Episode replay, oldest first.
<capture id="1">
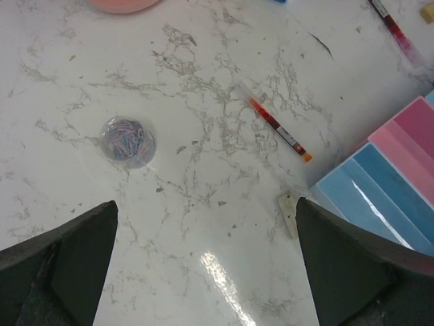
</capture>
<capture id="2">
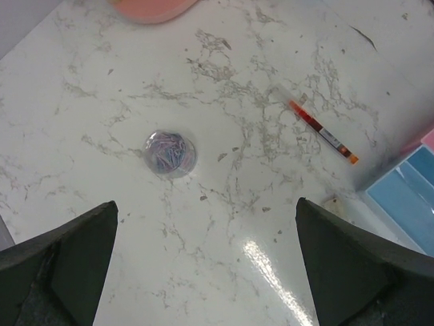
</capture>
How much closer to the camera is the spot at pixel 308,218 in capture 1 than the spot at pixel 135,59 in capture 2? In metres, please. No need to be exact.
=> 0.35 m
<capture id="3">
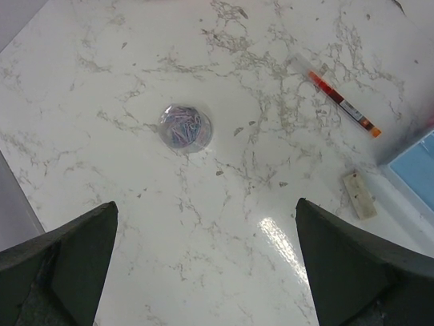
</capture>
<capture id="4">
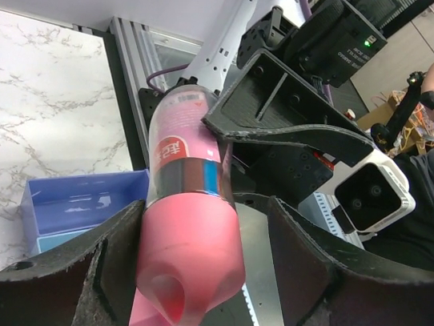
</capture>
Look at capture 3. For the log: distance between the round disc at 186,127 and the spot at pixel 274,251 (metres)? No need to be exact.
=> Approximately 0.19 m
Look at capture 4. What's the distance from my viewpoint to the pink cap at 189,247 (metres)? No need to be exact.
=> Approximately 0.11 m
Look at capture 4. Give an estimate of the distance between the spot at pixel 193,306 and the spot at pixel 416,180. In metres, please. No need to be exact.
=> Approximately 1.05 m
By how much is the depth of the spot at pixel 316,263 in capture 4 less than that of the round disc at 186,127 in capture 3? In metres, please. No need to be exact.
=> 0.31 m
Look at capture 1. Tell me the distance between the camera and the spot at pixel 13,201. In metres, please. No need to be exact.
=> Approximately 0.44 m
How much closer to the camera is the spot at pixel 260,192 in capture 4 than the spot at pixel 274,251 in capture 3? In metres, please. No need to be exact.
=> 0.16 m
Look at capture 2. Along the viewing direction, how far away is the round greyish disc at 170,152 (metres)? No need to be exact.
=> Approximately 0.40 m
